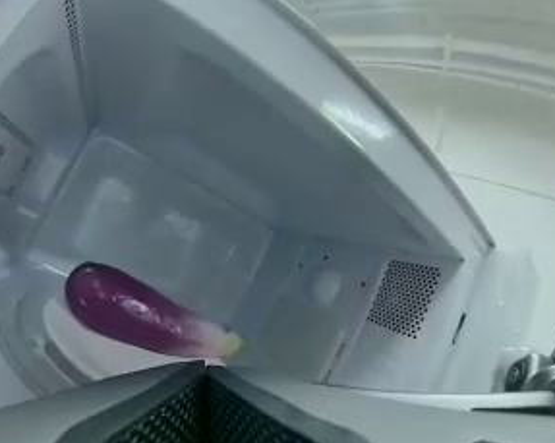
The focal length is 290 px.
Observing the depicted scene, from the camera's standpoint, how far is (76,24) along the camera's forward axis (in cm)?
9.9

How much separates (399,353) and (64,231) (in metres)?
0.355

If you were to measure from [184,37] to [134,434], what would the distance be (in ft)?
0.450

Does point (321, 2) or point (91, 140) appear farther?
point (321, 2)

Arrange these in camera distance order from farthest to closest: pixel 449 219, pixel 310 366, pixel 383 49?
pixel 383 49 → pixel 310 366 → pixel 449 219

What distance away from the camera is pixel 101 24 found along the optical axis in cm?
10.3

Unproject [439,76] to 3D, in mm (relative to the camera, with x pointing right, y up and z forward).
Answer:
(1287, 1088, 2058)

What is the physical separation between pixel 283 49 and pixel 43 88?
0.457 feet

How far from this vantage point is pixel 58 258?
0.276 metres

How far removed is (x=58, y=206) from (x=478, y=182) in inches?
92.62

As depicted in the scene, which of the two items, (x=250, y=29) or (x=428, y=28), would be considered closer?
(x=250, y=29)

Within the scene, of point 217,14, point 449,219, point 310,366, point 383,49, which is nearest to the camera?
point 217,14

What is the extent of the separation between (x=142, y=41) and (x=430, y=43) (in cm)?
236.5

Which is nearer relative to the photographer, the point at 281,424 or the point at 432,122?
the point at 281,424

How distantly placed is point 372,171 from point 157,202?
0.890 feet

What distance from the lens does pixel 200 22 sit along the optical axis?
0.092 metres

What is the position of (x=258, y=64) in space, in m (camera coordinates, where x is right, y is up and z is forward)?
(-0.006, 0.061, 0.106)

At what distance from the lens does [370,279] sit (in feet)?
0.849

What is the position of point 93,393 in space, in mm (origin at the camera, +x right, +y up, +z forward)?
(-52, -53, 68)

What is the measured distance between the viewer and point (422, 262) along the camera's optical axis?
229mm

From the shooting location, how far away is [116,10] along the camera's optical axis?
0.304ft

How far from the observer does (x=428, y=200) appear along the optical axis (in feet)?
0.561

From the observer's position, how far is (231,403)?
84 millimetres
